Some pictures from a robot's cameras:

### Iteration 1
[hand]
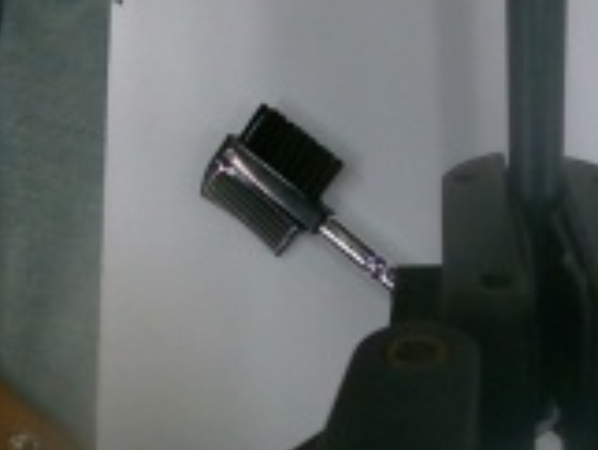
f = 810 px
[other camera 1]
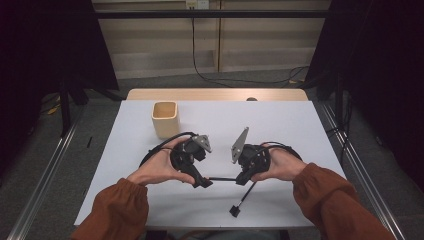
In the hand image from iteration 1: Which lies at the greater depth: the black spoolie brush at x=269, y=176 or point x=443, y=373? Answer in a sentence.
Seen from the camera, of the black spoolie brush at x=269, y=176 and point x=443, y=373 the further one is the black spoolie brush at x=269, y=176.
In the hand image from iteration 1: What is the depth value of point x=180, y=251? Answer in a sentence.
By my estimate, point x=180, y=251 is 7.5 inches from the camera.

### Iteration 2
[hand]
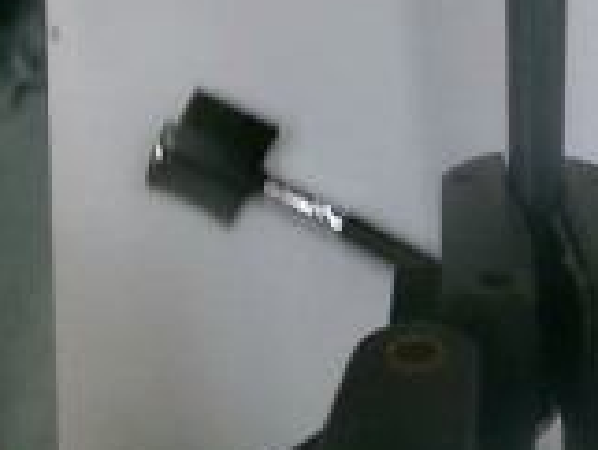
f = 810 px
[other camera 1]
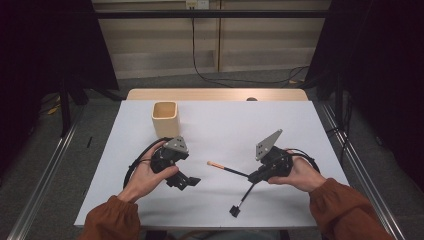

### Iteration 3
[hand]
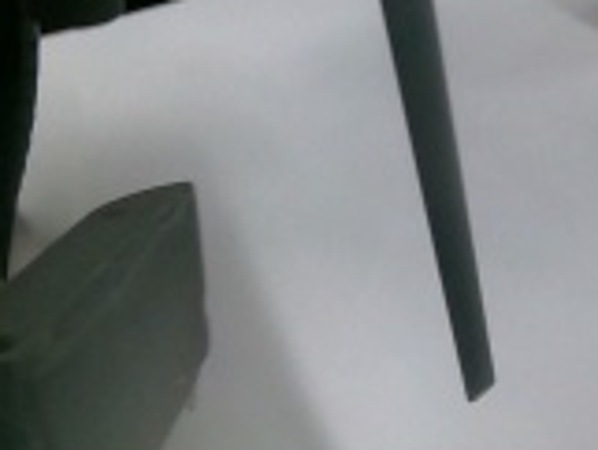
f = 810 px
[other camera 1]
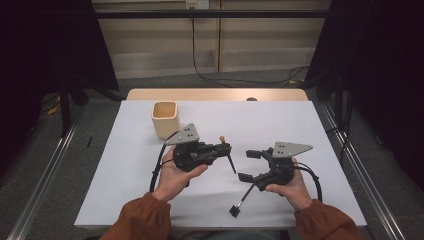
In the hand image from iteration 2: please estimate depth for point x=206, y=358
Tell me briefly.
The depth at point x=206, y=358 is 7.2 inches.
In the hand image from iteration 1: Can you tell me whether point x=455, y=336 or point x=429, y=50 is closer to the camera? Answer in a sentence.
Out of point x=455, y=336 and point x=429, y=50, closest to the camera is point x=455, y=336.
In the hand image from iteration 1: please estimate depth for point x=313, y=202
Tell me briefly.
Point x=313, y=202 is at a depth of 7.0 inches.
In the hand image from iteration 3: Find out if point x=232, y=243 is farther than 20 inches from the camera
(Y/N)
N
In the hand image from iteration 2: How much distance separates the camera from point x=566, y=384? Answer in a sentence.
The estimated depth of point x=566, y=384 from the camera is 3.2 inches.
